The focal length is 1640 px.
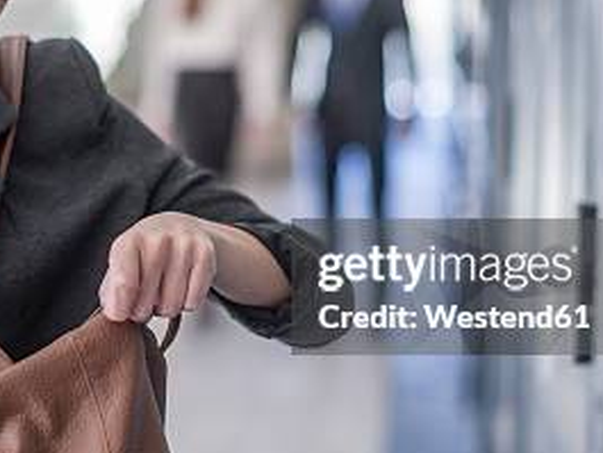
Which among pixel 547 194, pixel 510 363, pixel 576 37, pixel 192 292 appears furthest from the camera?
pixel 510 363

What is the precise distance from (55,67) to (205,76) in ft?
13.9

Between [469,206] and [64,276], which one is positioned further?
[469,206]

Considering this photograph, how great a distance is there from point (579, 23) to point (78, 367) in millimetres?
1373

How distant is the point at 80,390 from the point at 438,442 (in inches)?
150

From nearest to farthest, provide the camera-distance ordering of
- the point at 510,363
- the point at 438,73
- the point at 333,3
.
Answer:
the point at 510,363 → the point at 333,3 → the point at 438,73

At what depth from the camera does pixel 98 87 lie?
1.12m

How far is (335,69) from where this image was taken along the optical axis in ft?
18.6

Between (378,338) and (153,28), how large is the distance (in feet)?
33.6

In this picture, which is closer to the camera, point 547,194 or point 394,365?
point 547,194

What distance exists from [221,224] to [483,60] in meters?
3.26

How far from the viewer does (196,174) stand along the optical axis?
1.14 metres

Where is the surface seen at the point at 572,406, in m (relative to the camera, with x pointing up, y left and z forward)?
(-0.22, -0.33, 2.08)

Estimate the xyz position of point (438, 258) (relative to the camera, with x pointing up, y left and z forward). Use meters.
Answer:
(-0.02, -0.09, 1.14)

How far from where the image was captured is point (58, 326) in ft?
3.55

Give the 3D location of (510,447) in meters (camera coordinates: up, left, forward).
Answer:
(-0.43, -0.41, 3.31)

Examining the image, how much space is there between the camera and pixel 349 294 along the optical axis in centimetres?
112

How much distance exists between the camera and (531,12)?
3.05 m

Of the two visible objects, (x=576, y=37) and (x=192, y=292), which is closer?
(x=192, y=292)

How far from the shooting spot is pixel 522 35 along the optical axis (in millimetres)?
3225

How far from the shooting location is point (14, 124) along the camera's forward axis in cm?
109

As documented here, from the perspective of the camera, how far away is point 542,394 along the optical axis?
2.58m

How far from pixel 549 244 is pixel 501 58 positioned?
2602 millimetres
